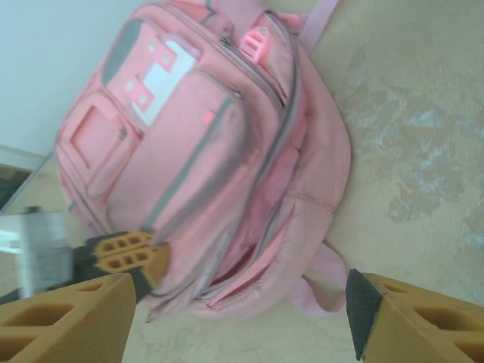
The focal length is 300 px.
Would the hand remain short of the bag at (220,151) following a 300 mm forward move along its axis? True or false?
False.
Lateral offset, tool tip to the bag at (220,151)?
Left by 22 mm.
